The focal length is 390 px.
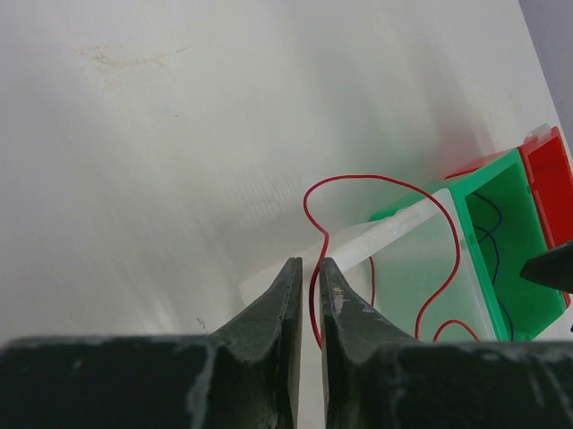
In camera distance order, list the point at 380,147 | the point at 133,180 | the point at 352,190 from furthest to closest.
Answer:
the point at 380,147
the point at 352,190
the point at 133,180

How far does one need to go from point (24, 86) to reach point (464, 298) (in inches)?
9.72

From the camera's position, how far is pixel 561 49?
24.87 inches

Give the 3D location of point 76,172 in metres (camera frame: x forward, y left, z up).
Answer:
(0.178, 0.093, 0.019)

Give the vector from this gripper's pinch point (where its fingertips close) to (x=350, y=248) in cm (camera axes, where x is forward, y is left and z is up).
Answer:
(2.3, -1.9, 0.4)

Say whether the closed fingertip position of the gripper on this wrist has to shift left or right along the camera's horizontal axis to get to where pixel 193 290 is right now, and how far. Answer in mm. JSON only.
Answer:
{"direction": "left", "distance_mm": 56}

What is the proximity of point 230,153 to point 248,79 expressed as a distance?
5.3 cm

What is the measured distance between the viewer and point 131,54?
202 mm

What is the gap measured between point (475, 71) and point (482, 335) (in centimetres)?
34.7

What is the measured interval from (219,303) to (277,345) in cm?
14.4

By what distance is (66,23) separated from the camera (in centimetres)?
18.7

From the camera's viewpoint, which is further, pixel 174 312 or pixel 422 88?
pixel 422 88

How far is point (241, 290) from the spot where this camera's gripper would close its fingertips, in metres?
0.078

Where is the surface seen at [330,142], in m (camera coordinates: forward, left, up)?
(0.277, -0.032, 0.052)

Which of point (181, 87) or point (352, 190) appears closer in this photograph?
point (181, 87)

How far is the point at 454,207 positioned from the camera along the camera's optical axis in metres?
0.217

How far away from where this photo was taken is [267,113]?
24.7cm

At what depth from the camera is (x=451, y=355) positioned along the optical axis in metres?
0.031

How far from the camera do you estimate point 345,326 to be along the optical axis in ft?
0.264

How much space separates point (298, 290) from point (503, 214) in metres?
0.259

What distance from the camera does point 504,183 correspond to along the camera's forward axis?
0.293m

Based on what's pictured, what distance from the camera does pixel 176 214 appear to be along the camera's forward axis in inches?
7.95

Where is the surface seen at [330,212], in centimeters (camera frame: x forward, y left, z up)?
(26.5, -3.1, 0.2)

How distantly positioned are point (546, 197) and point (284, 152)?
299 millimetres

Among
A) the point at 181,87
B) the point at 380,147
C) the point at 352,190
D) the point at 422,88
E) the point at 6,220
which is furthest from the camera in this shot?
the point at 422,88

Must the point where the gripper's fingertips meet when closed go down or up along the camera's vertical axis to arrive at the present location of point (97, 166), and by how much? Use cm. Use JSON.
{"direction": "up", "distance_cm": 4.1}

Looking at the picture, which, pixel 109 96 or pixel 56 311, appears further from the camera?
pixel 109 96
